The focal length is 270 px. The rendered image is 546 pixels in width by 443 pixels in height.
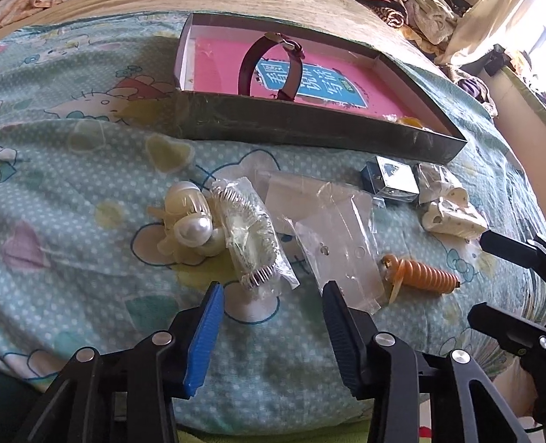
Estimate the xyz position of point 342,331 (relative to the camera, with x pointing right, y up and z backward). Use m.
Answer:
(0.024, -0.037, -0.082)

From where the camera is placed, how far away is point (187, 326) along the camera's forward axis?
8.4 centimetres

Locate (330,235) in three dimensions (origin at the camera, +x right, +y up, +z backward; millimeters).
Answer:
(32, -8, -149)

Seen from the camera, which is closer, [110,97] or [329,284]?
[329,284]

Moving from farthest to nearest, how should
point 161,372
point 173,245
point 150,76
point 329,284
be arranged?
point 150,76 > point 173,245 > point 329,284 > point 161,372

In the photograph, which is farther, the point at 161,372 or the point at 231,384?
the point at 231,384

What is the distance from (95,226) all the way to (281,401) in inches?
5.73

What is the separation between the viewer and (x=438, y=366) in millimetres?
61

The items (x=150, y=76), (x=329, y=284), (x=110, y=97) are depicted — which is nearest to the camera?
(x=329, y=284)

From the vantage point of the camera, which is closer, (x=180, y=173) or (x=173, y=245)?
(x=173, y=245)

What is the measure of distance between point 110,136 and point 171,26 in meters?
0.265

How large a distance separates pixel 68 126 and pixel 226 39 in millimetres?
241

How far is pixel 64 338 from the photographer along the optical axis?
0.094m

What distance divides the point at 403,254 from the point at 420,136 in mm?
114

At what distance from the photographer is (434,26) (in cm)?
111.0

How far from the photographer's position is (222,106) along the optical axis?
0.495 feet

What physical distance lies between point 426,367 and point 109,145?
0.659ft

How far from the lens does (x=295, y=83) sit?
0.184 meters

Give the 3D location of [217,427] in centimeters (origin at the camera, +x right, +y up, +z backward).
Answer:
(-3.0, -11.0, -10.8)

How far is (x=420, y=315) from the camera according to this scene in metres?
0.162

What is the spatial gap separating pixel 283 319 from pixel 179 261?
0.065 meters

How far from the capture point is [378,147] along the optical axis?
21.7 cm

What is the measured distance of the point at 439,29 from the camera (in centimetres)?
110.9
